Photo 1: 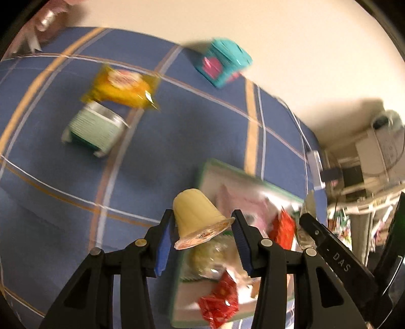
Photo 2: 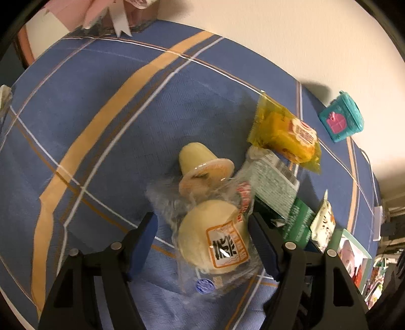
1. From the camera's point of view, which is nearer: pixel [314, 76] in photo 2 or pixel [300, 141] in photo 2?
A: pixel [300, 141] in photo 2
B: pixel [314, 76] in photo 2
A
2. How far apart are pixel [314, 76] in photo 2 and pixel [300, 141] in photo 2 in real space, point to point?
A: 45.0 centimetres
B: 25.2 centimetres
B
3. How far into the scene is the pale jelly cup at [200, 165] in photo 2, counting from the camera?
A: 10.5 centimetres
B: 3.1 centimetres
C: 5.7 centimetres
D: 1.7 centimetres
A
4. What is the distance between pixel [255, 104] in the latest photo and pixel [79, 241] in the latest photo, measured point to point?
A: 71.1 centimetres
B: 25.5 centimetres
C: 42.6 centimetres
B
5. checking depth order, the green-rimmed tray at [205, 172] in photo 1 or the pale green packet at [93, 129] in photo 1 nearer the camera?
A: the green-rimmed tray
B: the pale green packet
B
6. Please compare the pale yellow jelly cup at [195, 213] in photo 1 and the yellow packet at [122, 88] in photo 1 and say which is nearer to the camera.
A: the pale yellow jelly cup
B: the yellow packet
A
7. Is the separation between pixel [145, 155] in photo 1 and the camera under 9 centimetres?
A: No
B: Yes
A
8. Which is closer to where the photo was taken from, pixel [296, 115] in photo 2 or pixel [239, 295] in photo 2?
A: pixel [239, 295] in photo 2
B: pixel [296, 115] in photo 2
A
